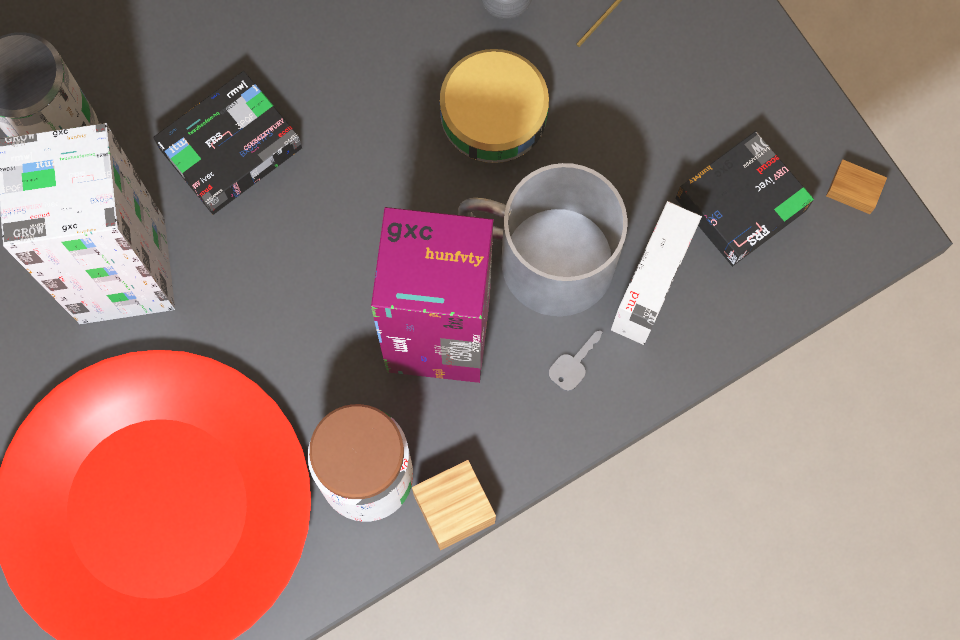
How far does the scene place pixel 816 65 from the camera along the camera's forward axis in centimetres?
126.9

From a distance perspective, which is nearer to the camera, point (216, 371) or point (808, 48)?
point (216, 371)

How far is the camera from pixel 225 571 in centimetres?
116.1

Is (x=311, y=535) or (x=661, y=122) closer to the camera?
(x=311, y=535)

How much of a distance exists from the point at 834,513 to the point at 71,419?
1107 millimetres

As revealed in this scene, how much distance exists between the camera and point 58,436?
3.864 feet

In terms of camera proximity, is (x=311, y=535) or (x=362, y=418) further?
(x=311, y=535)

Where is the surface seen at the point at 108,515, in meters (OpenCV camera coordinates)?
(-0.276, 0.145, 1.172)

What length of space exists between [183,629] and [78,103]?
1.304 feet

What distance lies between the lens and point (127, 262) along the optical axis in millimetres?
1085

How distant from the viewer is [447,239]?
1024 mm

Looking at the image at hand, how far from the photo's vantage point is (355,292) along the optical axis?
122.0cm

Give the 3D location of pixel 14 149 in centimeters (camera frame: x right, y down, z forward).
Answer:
(-30.4, -11.1, 102.9)

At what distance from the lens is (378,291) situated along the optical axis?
39.97 inches

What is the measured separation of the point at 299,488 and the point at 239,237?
20.8 cm

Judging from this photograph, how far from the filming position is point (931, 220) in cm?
123.7

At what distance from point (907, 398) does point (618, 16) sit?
0.92 metres
